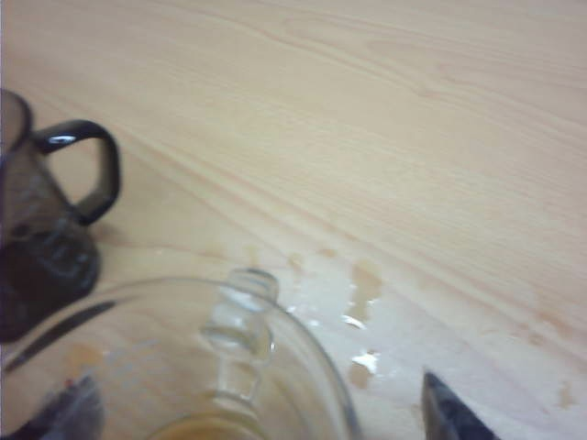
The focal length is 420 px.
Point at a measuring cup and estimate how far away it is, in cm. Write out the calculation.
Position in the image: (160, 359)
Edges: (11, 354), (325, 354)
Size in the image = 325 - 11 = 314 px
Real size ≈ 10.0 cm
Distance = focal length · real size / size in the image = 420 · 10.0 / 314 = 13.4 cm
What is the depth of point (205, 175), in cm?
19.0
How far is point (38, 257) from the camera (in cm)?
12.3
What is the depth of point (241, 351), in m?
0.133
